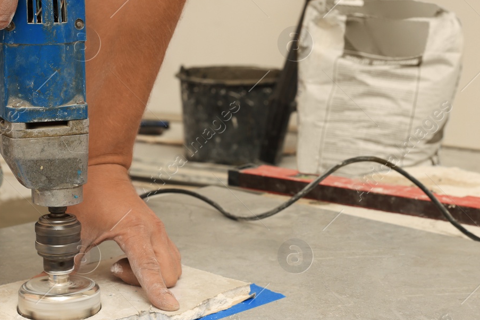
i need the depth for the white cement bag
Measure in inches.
79.6 inches

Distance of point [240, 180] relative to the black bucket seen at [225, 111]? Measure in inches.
35.5 inches

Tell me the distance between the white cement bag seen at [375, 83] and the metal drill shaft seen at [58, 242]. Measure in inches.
46.0 inches

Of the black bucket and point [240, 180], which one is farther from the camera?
The black bucket

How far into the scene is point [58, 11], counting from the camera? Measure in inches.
36.4 inches

